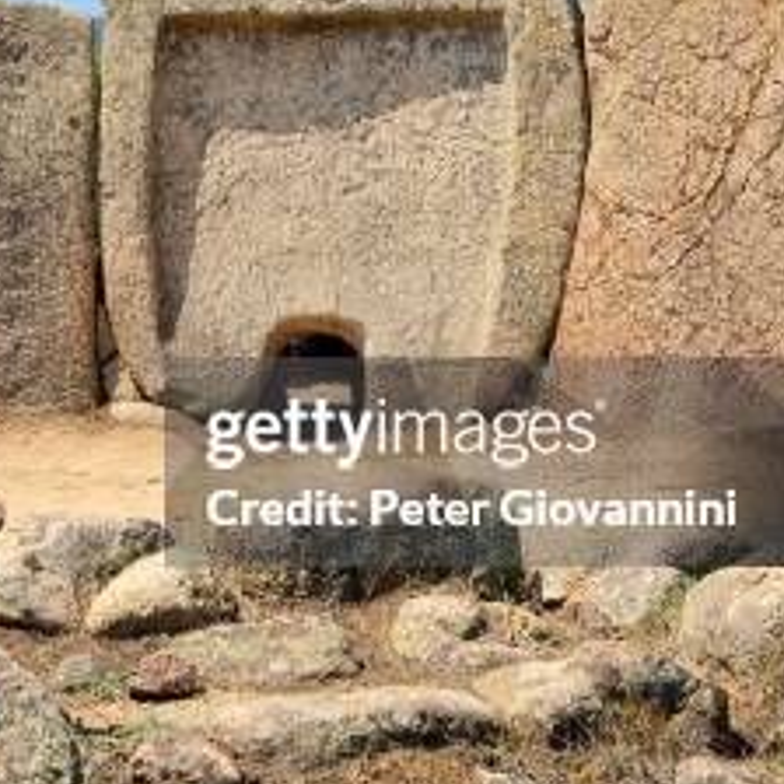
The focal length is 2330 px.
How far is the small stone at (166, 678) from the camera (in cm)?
610.2
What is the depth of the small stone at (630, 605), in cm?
714.8
